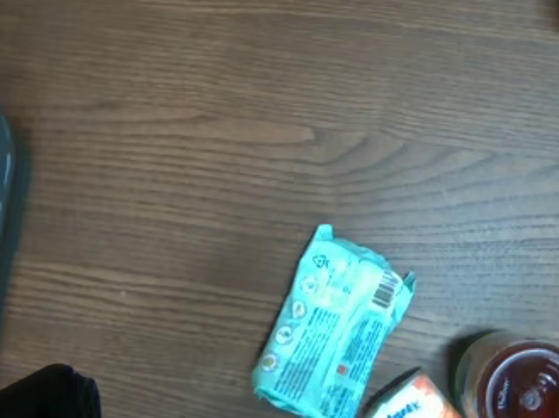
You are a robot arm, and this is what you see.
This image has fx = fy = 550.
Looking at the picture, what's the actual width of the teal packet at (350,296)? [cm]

~6.9 centimetres

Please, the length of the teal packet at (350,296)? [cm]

~11.4 centimetres

